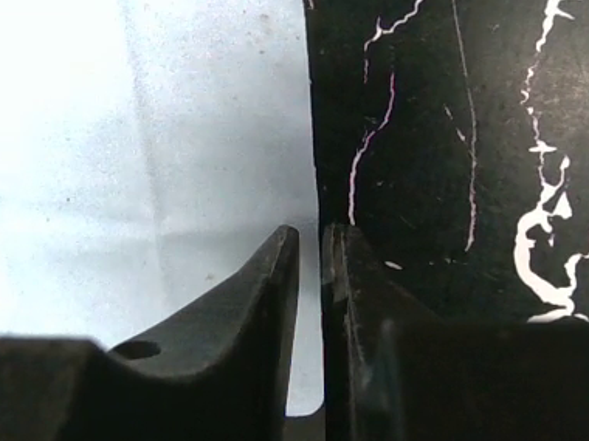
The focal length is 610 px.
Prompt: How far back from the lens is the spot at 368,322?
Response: 3.3in.

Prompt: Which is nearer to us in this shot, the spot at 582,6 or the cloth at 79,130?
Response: The spot at 582,6.

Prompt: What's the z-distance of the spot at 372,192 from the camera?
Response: 5.7in.

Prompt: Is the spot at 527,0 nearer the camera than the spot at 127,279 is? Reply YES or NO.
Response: YES.

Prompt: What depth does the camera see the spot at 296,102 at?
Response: 5.4in.

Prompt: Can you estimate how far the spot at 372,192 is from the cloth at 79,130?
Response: 2.9in.

